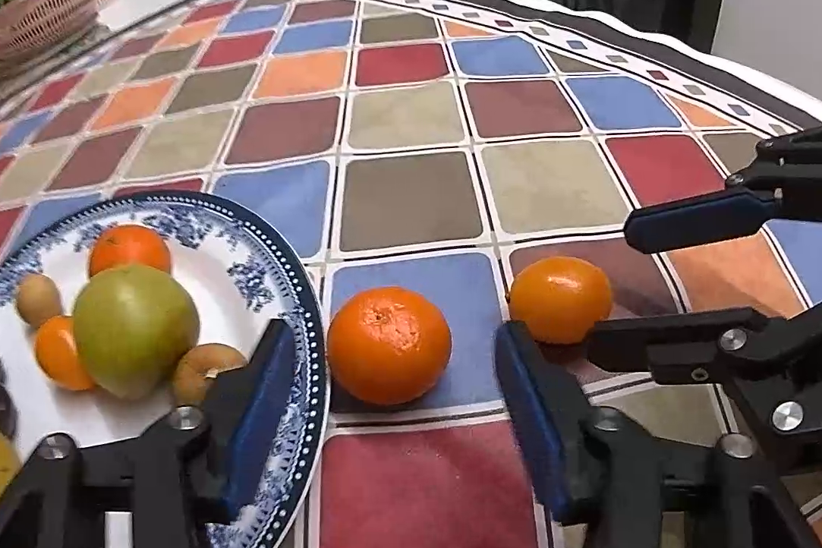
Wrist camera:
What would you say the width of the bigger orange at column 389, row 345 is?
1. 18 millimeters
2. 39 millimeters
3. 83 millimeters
2.
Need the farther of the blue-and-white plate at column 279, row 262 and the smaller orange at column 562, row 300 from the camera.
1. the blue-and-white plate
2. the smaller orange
1.
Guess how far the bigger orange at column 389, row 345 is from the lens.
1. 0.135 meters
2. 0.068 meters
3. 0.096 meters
1.
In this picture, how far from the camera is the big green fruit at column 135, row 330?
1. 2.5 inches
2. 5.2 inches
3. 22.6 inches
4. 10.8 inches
2.
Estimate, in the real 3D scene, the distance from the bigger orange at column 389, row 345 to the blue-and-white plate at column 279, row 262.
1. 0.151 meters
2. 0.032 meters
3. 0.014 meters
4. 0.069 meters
4.
